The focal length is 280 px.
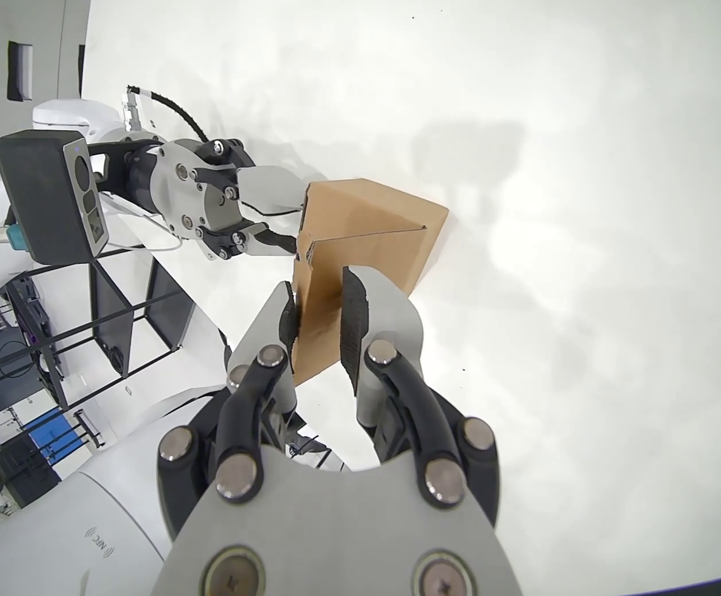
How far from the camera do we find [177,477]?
0.061m

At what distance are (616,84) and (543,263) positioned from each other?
11.5 cm

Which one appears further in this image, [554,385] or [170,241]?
[170,241]

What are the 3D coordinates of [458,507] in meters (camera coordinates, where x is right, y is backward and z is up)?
(0.019, -0.054, -0.041)

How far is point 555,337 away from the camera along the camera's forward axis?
21.8 centimetres

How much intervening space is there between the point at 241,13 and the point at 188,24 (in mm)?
78

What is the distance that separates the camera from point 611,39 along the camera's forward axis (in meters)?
0.140

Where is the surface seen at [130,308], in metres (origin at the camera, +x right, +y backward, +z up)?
(-1.000, -1.119, -0.051)

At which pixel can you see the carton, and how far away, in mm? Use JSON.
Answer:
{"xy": [369, 220], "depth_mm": 161}

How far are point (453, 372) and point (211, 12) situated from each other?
1.382 ft

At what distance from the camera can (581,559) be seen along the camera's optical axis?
27.7cm

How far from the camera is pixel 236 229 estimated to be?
0.209 metres

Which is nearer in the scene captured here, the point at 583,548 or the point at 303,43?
the point at 303,43

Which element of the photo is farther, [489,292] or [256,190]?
[489,292]

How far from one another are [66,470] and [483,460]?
4669 mm

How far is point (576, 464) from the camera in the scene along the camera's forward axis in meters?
0.245

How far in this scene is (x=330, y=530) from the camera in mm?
49

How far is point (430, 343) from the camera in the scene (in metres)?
0.270
